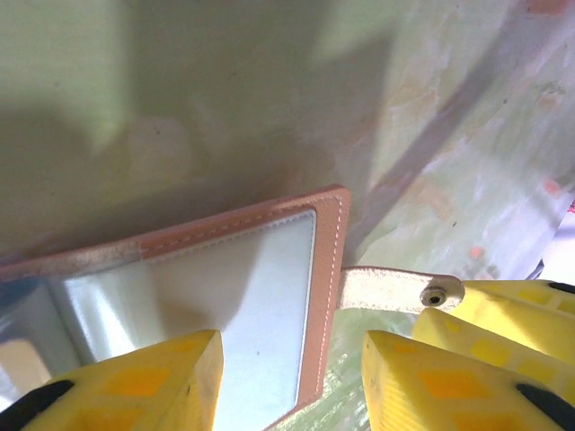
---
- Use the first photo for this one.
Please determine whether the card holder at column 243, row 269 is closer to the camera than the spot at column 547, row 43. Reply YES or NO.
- YES
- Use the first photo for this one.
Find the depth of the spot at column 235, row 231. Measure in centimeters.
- 8.7 centimeters
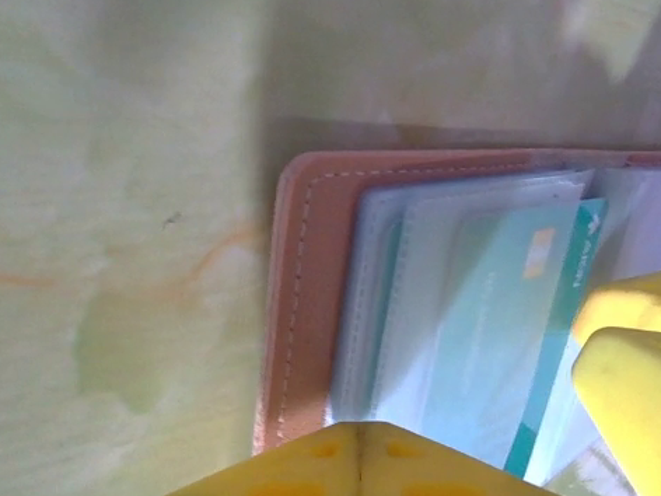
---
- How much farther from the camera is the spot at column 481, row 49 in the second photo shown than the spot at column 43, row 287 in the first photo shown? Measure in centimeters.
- 2.8 centimeters
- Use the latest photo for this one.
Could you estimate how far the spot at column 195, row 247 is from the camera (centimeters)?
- 7.6 centimeters
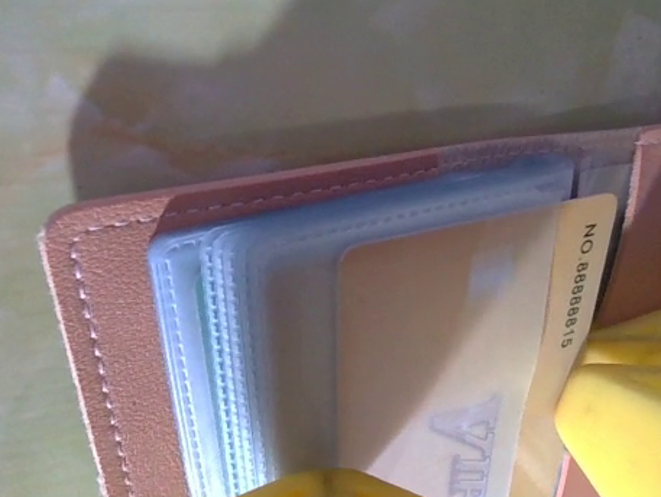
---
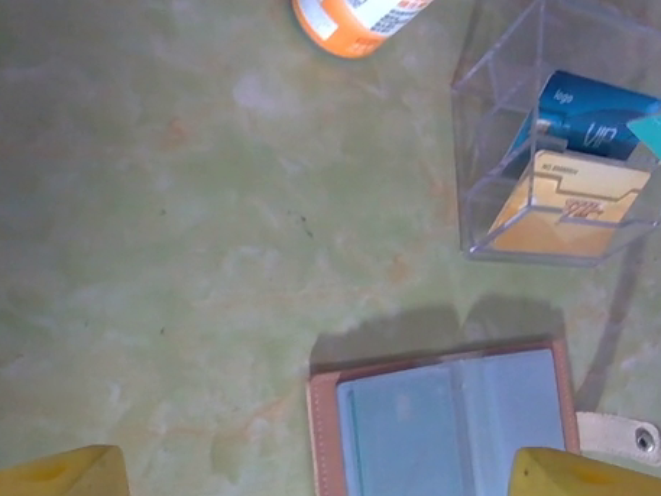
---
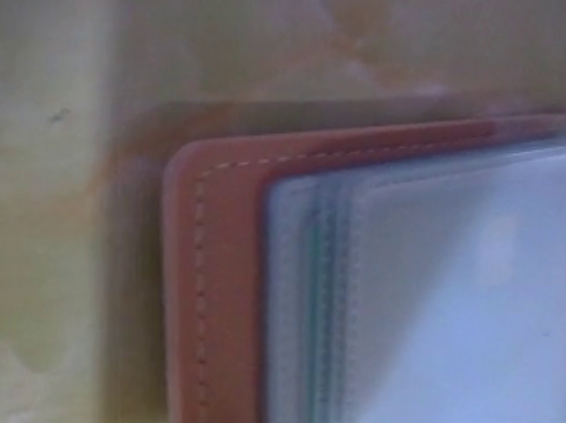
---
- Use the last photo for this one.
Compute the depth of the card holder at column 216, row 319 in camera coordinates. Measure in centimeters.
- 8.6 centimeters
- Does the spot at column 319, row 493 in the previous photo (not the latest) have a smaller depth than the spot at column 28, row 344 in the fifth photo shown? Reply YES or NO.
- NO
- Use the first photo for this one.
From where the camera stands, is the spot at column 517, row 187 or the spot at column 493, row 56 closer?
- the spot at column 493, row 56
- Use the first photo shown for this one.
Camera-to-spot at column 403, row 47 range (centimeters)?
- 11.2 centimeters
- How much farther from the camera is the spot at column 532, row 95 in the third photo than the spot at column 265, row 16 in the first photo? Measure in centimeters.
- 2.2 centimeters
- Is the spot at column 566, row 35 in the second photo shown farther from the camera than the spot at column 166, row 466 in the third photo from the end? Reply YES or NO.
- YES
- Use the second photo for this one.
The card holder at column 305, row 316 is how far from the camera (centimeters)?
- 8.6 centimeters
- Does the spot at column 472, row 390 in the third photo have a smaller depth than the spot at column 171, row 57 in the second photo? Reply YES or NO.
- NO
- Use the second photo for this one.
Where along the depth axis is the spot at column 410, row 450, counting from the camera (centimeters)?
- 7.9 centimeters
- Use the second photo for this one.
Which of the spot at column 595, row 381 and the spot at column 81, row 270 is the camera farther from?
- the spot at column 595, row 381
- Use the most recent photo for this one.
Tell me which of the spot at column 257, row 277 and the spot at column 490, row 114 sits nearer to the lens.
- the spot at column 257, row 277
